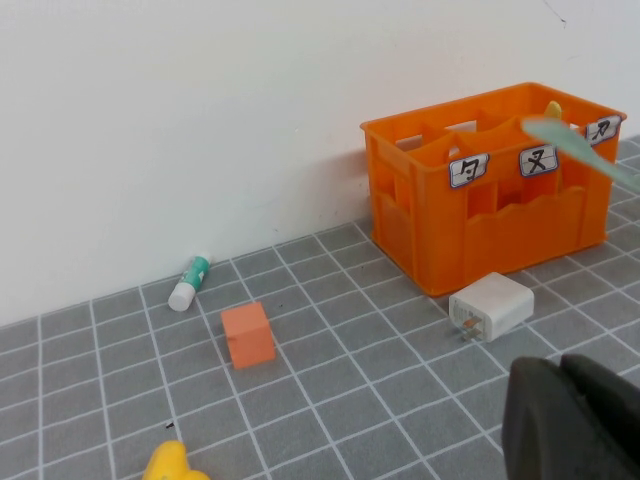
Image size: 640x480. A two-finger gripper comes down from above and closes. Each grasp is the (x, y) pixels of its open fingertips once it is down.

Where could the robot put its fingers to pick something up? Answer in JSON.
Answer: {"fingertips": [[217, 353], [282, 334]]}

